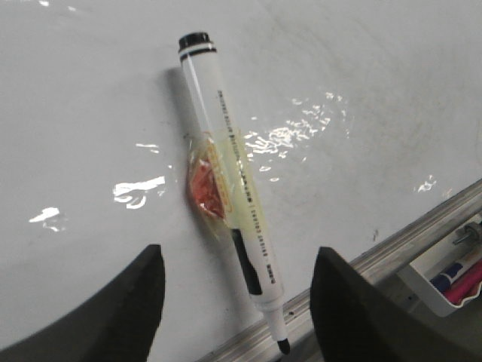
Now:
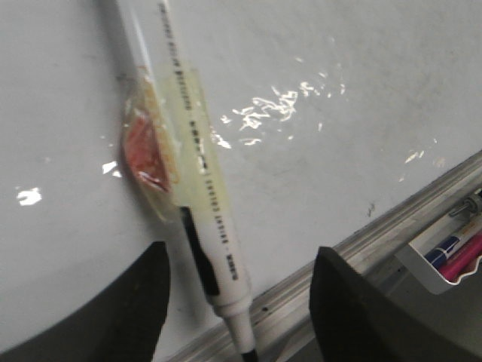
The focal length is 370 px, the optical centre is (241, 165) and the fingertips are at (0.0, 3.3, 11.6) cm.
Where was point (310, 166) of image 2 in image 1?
[324, 198]
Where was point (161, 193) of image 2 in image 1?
[218, 219]
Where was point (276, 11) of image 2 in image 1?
[293, 80]
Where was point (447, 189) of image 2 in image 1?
[441, 219]
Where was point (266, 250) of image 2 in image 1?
[291, 265]
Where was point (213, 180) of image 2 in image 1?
[256, 210]
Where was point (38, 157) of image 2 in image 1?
[133, 194]
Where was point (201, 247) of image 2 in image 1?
[248, 258]
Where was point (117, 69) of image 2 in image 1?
[183, 130]
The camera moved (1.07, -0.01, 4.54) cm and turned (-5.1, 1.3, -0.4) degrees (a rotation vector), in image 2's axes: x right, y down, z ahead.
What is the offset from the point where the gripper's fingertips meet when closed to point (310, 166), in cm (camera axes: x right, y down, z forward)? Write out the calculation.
In image 1: (324, 198)
Lens distortion: small
Corrected for the turn = (324, 198) rotated by (5.1, -1.3, 0.4) degrees = (315, 165)
Disparity in x = 315 - 310 = 5 px, too small to triangulate
Estimated depth: about 17.1 cm
Right of the camera = (x - centre x) * depth / focal length = (310 - 241) * 17.1 / 370 = 3.2 cm
Down from the camera = (y - centre y) * depth / focal length = (166 - 165) * 17.1 / 370 = 0.0 cm
Offset = (right, down, depth) - fingertips = (3.2, 0.0, 17.1) - (0.0, 3.3, 11.6) = (3.2, -3.3, 5.5) cm
Between the fingers? no
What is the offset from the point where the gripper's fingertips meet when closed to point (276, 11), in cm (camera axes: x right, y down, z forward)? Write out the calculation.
In image 1: (293, 80)
Lens distortion: small
Corrected for the turn = (293, 80) rotated by (5.1, -1.3, 0.4) degrees = (286, 45)
Disparity in y = 45 - 11 = 34 px
Pixels from centre = 45 - 165 = -120 px
Depth = (focal length * move down - pixels from centre * move ahead) / disparity = (370 * (-0.01) - (-120) * 4.54) / 34 = (-3.7 - (-544.8)) / 34 = 541.1 / 34 = 15.9 cm
Right of the camera = (x - centre x) * depth / focal length = (276 - 241) * 15.9 / 370 = 1.5 cm
Down from the camera = (y - centre y) * depth / focal length = (11 - 165) * 15.9 / 370 = -6.6 cm
Offset = (right, down, depth) - fingertips = (1.5, -6.6, 15.9) - (0.0, 3.3, 11.6) = (1.5, -9.9, 4.3) cm
Between the fingers? no
